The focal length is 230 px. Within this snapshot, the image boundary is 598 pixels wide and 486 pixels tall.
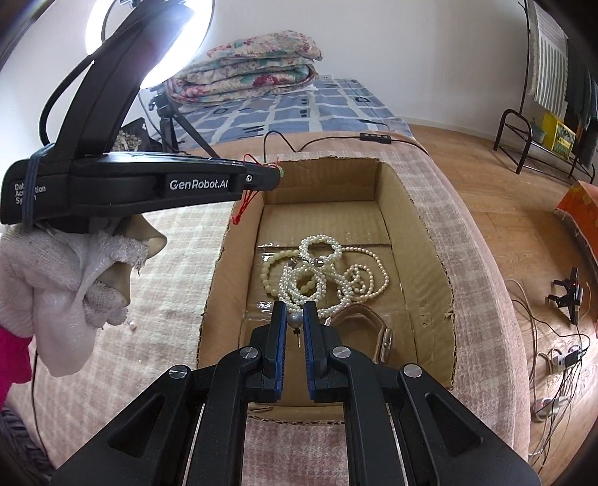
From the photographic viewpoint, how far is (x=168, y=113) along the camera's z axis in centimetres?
30.7

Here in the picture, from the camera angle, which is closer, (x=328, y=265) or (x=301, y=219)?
(x=328, y=265)

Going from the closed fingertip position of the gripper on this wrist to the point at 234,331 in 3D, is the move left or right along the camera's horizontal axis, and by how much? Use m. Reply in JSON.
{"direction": "left", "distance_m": 0.052}

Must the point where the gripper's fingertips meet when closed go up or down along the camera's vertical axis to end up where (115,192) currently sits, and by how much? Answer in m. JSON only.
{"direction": "up", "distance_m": 0.056}

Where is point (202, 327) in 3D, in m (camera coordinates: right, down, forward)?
(-0.061, 0.053, 0.139)

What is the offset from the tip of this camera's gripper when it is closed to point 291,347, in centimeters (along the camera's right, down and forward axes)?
(-0.4, 4.7, 5.4)

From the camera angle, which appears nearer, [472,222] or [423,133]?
[472,222]

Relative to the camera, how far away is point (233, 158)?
428mm

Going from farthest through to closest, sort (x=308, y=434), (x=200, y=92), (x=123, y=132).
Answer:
(x=200, y=92) → (x=123, y=132) → (x=308, y=434)

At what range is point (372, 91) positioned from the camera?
1206 millimetres

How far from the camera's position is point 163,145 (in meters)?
0.328

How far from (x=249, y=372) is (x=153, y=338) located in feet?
0.635

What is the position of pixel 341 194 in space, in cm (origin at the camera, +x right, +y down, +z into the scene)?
(6.1, -7.0, 29.0)

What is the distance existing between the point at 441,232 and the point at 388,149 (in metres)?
0.231

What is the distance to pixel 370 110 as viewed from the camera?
0.650 meters

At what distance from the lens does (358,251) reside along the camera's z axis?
0.240 metres

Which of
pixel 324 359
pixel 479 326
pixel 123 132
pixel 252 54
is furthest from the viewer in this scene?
pixel 252 54

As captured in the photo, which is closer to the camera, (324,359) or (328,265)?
(324,359)

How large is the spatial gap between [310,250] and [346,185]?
0.102m

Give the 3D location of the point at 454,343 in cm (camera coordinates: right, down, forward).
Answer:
(10.4, 6.2, 11.3)

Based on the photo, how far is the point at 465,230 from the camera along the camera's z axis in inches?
9.05

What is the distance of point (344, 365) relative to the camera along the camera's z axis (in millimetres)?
70

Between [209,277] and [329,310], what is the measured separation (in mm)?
137

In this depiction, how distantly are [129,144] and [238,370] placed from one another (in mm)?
536

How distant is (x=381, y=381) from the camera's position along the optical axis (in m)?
0.064

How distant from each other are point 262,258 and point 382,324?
0.141 metres

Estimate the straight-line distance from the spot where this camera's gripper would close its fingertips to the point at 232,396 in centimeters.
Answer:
7.7
